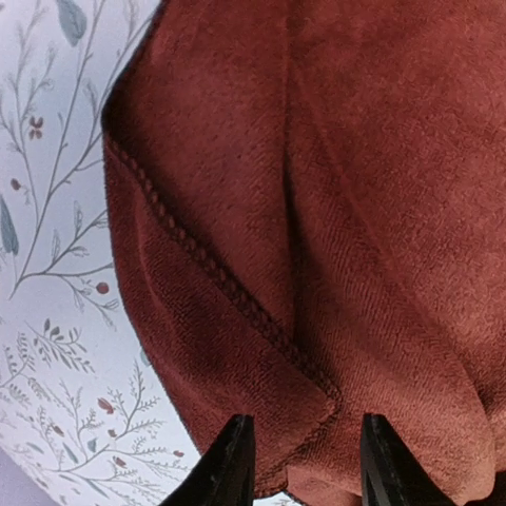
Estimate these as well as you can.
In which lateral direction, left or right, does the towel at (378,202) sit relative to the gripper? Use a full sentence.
To center on the towel at (378,202), the arm must translate right.
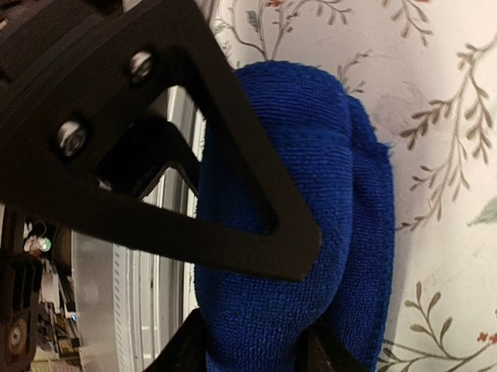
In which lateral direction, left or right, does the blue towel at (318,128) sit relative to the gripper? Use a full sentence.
To center on the blue towel at (318,128), the arm must translate right.
